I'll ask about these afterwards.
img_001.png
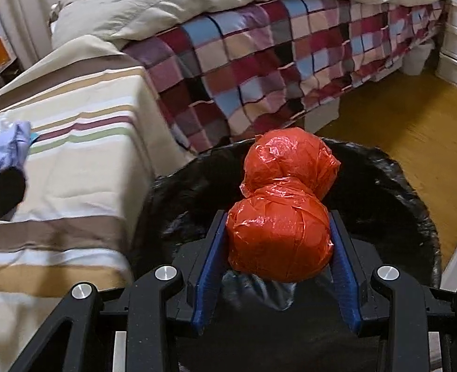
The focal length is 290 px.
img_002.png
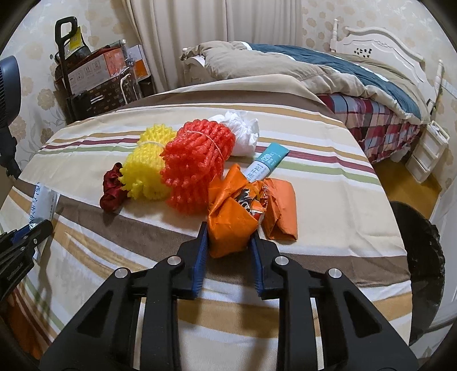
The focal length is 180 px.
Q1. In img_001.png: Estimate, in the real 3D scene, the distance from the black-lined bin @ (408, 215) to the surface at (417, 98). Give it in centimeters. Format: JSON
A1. {"value_cm": 134.0}

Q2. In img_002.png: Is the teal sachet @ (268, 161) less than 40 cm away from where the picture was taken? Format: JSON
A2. {"value": true}

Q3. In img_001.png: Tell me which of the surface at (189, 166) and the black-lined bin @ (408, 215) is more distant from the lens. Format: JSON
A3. {"value": "surface at (189, 166)"}

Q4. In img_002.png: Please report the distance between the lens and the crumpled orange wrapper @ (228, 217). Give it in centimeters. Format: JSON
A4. {"value_cm": 10.1}

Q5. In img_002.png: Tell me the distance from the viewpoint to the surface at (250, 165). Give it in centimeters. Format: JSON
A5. {"value_cm": 17.1}

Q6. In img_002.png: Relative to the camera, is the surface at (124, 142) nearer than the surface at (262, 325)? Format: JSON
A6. {"value": false}

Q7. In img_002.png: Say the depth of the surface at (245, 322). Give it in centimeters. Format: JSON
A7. {"value_cm": 8.9}

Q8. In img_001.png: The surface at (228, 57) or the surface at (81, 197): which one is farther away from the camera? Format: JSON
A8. {"value": "surface at (228, 57)"}

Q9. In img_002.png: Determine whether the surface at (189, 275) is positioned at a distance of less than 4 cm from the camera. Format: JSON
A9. {"value": false}

